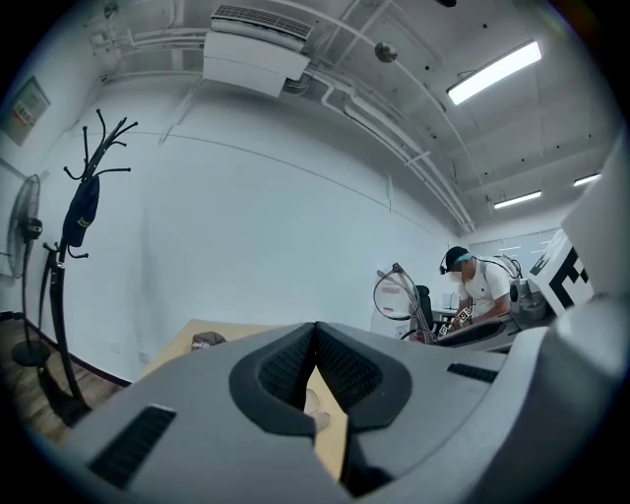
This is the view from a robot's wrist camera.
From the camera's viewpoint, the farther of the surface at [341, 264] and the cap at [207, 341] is the surface at [341, 264].
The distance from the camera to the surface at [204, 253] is 3.3 feet.
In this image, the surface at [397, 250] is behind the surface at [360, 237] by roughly 1.1 feet.
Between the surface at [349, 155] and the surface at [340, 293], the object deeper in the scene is the surface at [349, 155].
